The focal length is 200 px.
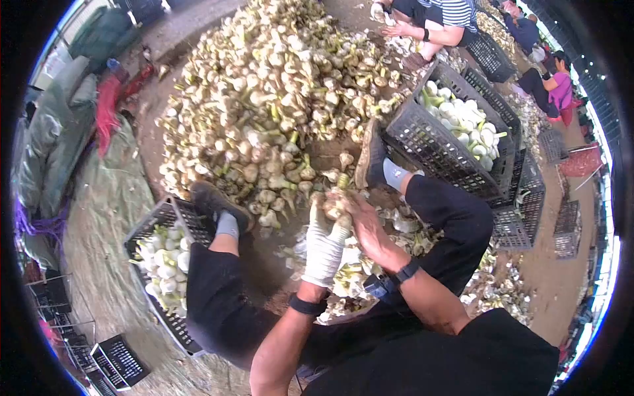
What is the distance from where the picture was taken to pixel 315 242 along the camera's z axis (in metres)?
0.328

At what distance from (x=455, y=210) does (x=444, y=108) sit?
0.371 meters

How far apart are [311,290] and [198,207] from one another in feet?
1.706

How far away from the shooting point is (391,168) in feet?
2.083

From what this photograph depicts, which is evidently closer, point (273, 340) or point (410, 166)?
point (273, 340)

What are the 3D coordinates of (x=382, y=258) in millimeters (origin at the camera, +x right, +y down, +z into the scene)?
(111, 118, 331)

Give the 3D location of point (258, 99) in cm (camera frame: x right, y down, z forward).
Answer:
(-21.5, -32.5, 64.2)

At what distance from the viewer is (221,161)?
26.33 inches

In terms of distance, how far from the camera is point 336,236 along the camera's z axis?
0.316 meters

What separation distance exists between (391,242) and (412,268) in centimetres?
6.4

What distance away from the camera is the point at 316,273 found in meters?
0.305

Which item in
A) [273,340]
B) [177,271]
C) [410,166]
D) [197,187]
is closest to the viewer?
[273,340]

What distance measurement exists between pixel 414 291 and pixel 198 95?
100.6 centimetres

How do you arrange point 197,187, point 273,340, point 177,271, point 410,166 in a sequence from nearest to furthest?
point 273,340 < point 177,271 < point 197,187 < point 410,166

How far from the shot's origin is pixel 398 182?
0.603m

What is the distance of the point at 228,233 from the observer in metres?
0.545

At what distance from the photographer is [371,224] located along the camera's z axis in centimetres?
33.8

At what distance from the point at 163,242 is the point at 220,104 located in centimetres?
49.4

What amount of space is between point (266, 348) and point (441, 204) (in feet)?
1.705

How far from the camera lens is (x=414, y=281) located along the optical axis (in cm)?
31.2

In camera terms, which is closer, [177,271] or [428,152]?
[177,271]

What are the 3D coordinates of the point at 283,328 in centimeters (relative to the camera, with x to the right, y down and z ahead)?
(-5.9, 22.8, 27.5)

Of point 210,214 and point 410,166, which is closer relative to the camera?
point 210,214
